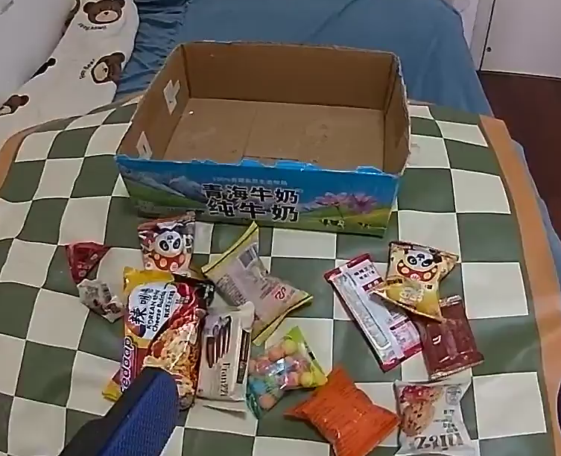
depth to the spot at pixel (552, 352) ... 45.5 centimeters
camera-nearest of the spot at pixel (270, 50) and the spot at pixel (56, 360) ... the spot at pixel (56, 360)
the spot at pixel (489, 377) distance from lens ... 45.4 centimeters
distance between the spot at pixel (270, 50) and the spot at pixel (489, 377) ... 54.3 centimeters
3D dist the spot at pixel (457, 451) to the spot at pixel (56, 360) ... 48.1 centimeters
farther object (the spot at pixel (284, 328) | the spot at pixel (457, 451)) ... the spot at pixel (284, 328)
